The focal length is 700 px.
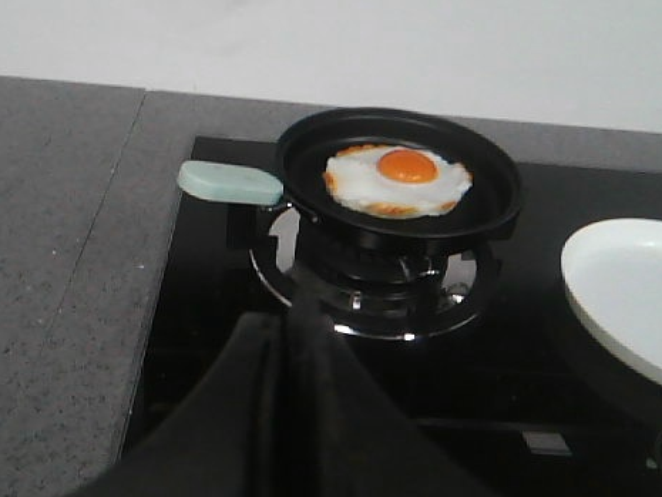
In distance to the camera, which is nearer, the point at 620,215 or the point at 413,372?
the point at 413,372

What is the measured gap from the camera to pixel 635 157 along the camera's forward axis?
2.359 ft

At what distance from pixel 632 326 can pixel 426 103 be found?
34.6 centimetres

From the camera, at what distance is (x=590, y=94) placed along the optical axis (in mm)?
746

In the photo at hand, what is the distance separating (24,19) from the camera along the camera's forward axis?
663mm

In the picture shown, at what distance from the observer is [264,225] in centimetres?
49.4

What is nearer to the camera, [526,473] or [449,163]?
[526,473]

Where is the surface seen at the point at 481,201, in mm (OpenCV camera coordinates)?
(101, -32, 475)

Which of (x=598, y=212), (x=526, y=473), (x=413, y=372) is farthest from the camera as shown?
(x=598, y=212)

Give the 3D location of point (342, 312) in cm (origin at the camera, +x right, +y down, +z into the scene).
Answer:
(0.7, 4.1, 45.1)

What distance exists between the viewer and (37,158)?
58.0 centimetres

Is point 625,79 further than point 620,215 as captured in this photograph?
Yes

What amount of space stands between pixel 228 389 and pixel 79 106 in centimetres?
63.5

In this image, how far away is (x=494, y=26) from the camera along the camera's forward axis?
693 millimetres

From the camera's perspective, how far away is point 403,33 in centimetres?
69.3

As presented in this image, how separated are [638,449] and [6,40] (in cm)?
64.6

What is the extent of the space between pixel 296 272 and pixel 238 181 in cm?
11.3

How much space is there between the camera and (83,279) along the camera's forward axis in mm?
466

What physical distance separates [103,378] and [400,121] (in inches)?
11.02

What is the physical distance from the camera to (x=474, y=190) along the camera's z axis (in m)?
0.486

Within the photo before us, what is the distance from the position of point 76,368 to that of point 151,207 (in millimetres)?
171

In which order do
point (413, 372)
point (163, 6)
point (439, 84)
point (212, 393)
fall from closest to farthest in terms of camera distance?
point (212, 393), point (413, 372), point (163, 6), point (439, 84)

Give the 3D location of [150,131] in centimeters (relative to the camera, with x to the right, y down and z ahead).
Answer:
(-16.9, -10.9, 64.1)
